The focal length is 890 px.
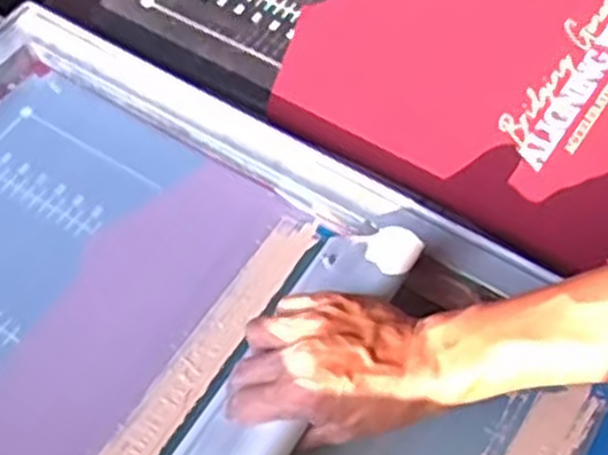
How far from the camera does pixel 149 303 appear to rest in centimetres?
67.5

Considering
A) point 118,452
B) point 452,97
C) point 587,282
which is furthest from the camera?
point 452,97

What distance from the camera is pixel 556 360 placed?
48.1 centimetres

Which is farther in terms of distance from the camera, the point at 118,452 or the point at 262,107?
the point at 262,107

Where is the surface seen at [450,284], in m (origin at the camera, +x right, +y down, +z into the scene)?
(0.107, 0.041, 0.636)

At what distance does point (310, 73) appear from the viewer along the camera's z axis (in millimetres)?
770

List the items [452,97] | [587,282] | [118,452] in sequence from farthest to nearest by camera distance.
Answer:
[452,97] > [118,452] > [587,282]

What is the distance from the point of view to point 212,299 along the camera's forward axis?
66.9cm

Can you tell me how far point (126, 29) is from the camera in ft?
2.675

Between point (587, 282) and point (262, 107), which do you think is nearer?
point (587, 282)

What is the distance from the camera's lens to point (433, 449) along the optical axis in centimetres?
58.8

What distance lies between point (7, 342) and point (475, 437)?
344mm

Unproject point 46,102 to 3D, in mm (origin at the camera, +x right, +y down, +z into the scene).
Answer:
(-216, -106, 782)

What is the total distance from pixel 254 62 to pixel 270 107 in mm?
51

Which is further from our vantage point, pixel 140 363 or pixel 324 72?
pixel 324 72

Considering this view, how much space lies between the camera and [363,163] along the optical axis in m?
0.730

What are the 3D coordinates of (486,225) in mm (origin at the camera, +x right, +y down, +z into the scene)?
(147, -2, 701)

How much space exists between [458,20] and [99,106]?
12.69 inches

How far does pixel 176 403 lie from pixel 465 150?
30.1cm

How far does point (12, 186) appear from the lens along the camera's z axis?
744 millimetres

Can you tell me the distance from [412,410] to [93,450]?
240 millimetres

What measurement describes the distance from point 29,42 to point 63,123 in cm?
8.0

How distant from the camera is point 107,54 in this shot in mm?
772
